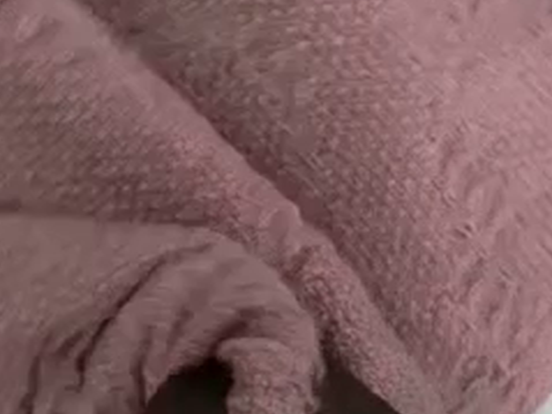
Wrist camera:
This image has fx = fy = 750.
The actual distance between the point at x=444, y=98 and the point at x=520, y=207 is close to 2.6 centimeters.
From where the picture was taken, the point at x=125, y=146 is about 12.6 centimeters away.
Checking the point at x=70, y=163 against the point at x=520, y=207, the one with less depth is the point at x=70, y=163.
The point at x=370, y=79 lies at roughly 13.8 centimeters from the camera.
